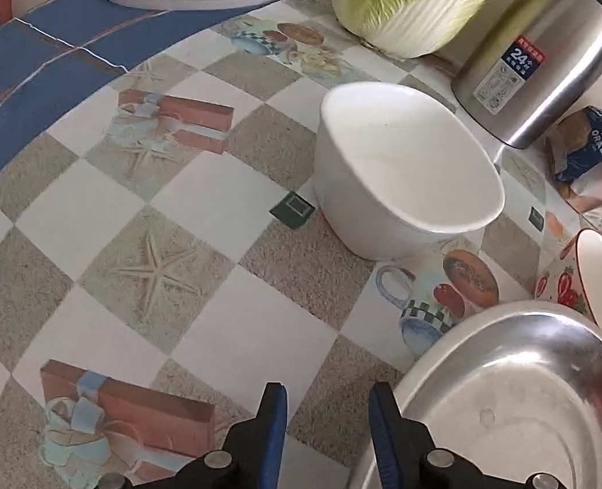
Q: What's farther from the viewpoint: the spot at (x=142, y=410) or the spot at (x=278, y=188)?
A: The spot at (x=278, y=188)
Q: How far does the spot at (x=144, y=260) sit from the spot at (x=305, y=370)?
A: 10.2 cm
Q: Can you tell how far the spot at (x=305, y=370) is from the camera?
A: 16.9 cm
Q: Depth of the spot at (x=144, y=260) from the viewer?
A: 17.4 cm
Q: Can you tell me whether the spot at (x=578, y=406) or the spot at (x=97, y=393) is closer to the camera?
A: The spot at (x=97, y=393)
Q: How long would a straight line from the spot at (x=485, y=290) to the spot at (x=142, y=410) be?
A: 23.0 cm
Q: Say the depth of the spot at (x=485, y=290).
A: 22.7 cm
